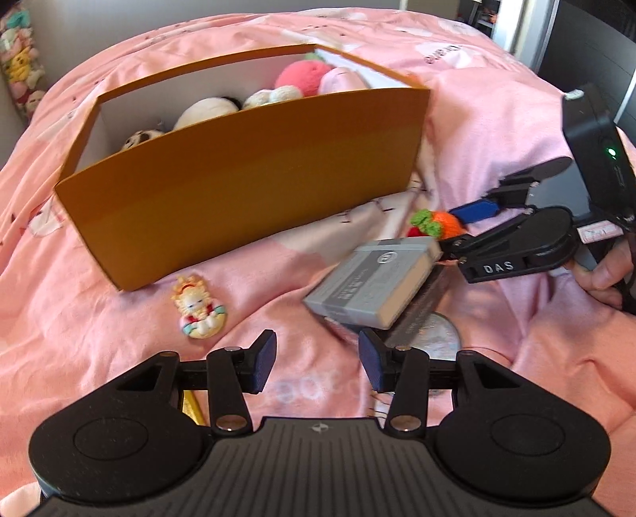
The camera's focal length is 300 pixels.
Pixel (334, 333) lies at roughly 226mm from the camera.
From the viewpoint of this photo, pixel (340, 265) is 252mm away.
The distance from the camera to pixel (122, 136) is 286mm.
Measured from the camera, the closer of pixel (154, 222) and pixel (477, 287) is pixel (154, 222).
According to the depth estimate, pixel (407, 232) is 282mm from the camera.
